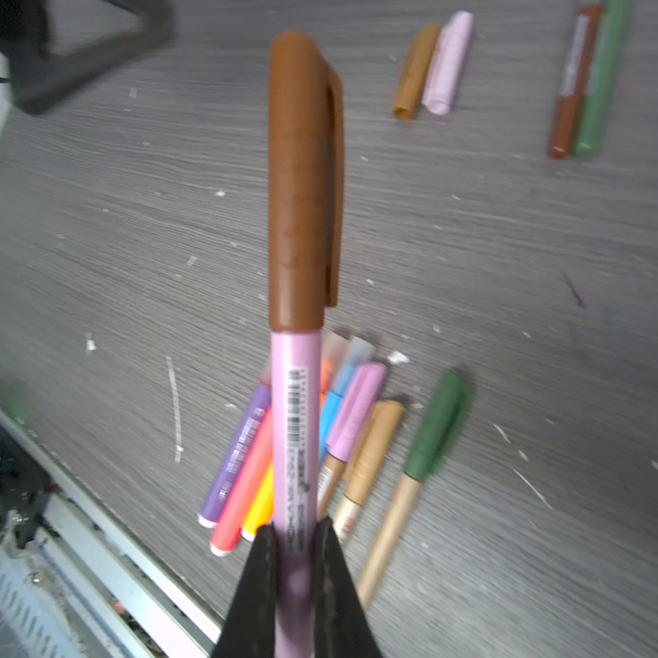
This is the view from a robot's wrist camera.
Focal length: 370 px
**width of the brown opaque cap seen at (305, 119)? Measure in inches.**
0.7 in

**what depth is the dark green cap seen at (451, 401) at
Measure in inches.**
7.7 in

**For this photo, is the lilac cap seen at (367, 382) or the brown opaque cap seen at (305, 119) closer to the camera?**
the brown opaque cap

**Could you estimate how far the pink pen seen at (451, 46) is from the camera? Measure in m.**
0.228 m

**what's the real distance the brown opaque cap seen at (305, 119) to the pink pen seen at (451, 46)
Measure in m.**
0.220 m

